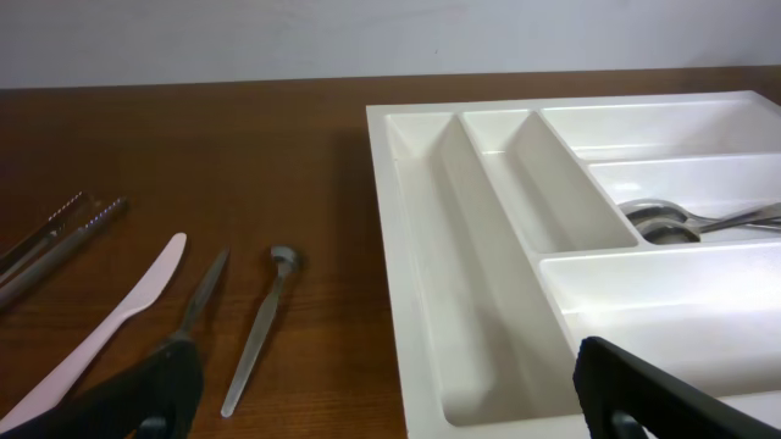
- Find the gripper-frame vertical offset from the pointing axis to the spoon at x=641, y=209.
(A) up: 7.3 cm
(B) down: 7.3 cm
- B
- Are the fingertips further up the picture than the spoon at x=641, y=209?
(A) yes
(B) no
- B
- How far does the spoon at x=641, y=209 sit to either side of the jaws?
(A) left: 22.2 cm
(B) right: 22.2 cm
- B
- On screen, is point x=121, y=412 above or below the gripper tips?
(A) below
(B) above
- A
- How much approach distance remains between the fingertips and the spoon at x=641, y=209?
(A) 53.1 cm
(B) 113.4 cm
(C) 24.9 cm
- C
